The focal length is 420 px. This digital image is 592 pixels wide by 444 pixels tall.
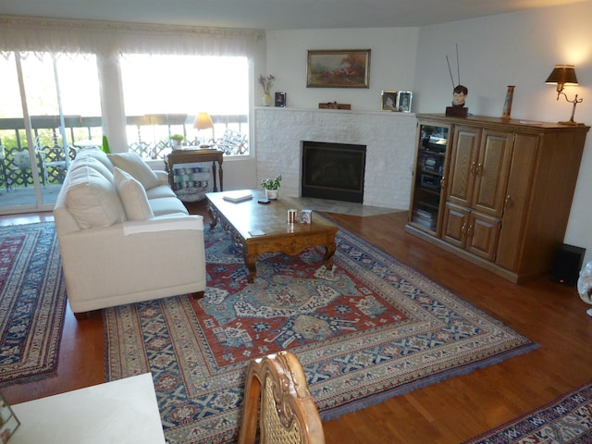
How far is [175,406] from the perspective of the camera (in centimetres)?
223

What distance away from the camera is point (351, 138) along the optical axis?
6117 mm

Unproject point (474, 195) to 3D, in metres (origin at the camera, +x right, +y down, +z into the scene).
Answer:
(1.75, -0.26, 4.11)

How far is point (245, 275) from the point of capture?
3787mm

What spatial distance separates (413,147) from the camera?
5789 millimetres

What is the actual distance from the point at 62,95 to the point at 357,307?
185 inches

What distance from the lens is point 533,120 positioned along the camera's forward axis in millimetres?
4094

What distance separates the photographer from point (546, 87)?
400cm

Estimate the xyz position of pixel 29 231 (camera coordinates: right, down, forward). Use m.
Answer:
(-3.03, 0.11, 4.77)

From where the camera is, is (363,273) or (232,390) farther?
(363,273)

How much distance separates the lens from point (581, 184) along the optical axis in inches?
149

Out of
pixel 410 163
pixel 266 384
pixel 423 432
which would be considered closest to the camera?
pixel 266 384

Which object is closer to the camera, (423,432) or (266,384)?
(266,384)

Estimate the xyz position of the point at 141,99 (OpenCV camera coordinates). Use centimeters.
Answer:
(-216, -171, 586)

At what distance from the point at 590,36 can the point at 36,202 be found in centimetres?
645

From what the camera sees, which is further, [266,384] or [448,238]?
[448,238]

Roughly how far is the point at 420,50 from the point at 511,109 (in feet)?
5.90

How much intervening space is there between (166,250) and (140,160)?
2.30 metres

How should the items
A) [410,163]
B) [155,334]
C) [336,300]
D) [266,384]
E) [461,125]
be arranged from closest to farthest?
[266,384] < [155,334] < [336,300] < [461,125] < [410,163]

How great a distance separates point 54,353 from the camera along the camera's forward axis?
8.74 ft

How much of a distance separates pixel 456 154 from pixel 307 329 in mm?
2495

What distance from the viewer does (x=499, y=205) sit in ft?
12.6

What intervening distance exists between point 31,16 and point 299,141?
3665 mm
